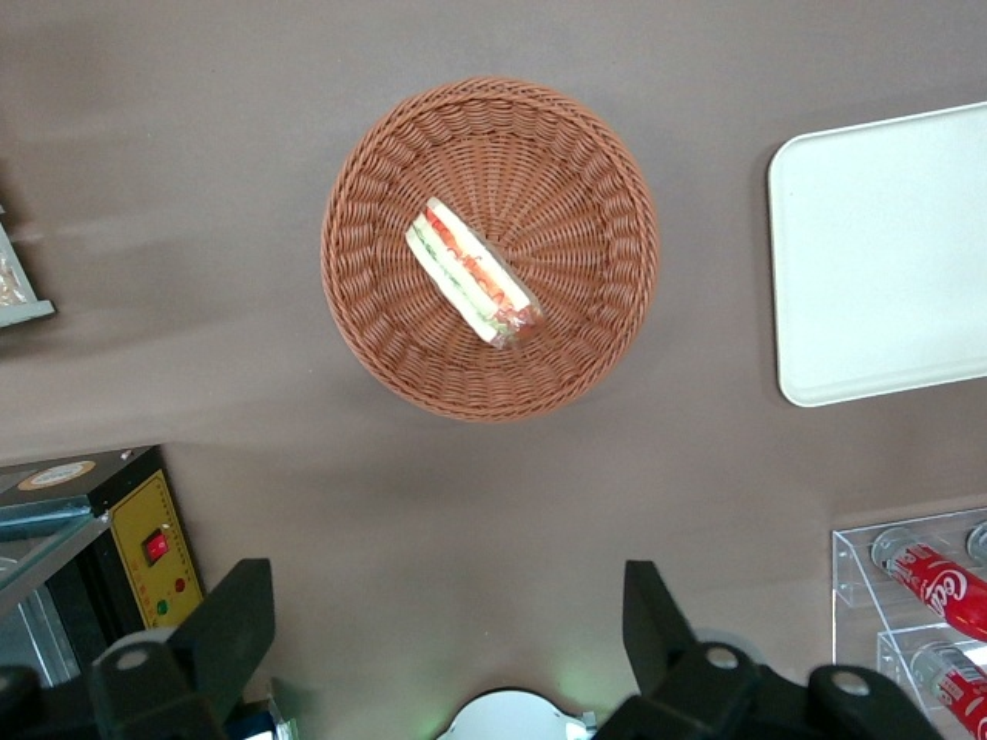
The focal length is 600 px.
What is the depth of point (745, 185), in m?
0.56
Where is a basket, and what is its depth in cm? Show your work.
Position in the image: (386, 332)
Opposite edges: (368, 370), (609, 129)
Apparent span = sqrt((609 - 368)^2 + (370 - 129)^2) = 341 px
True span: about 29.1 cm
Depth = focal length * true span / apparent span = 600 * 29.1 / 341 = 51.2 cm
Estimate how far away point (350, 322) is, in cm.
52.8
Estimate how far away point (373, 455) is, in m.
0.62
